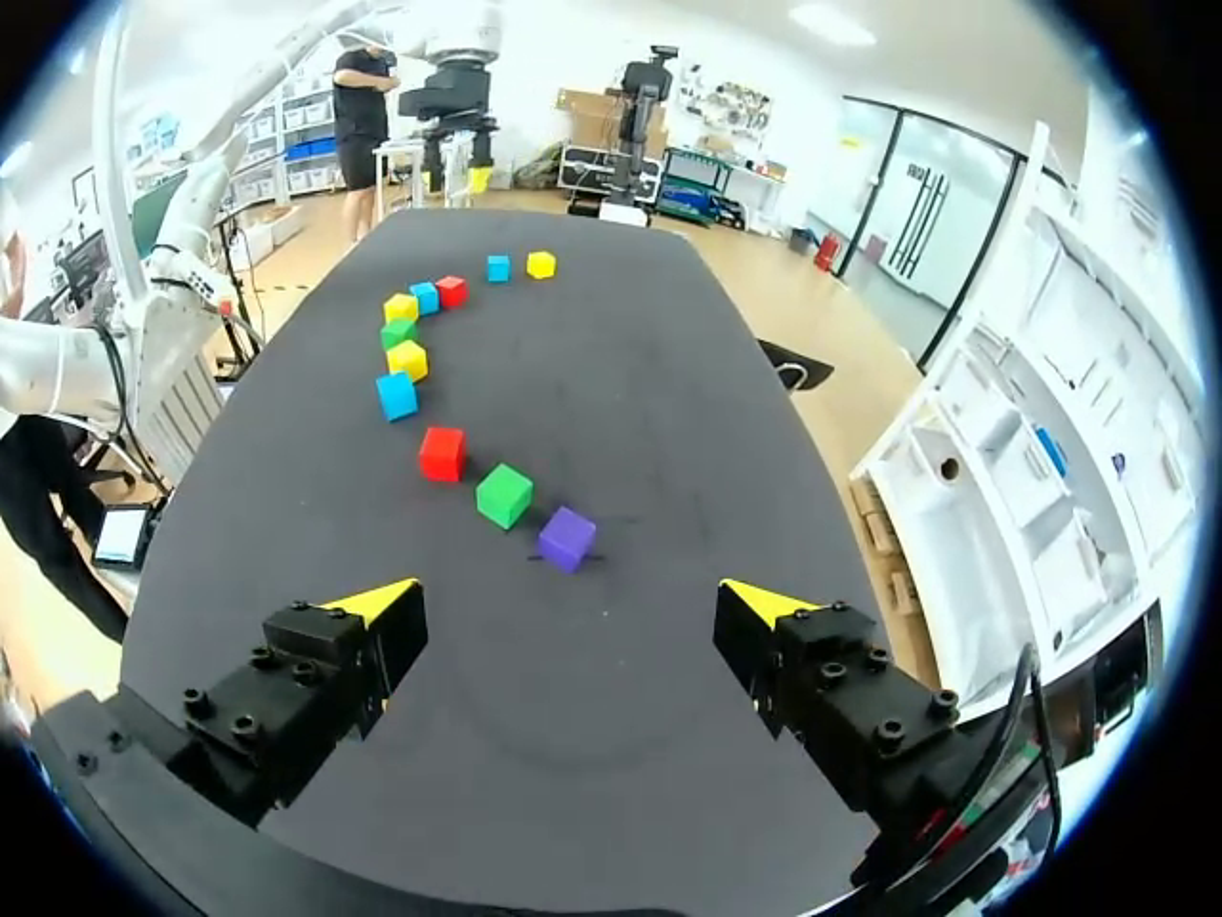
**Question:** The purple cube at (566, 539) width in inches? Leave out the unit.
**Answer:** 1.3

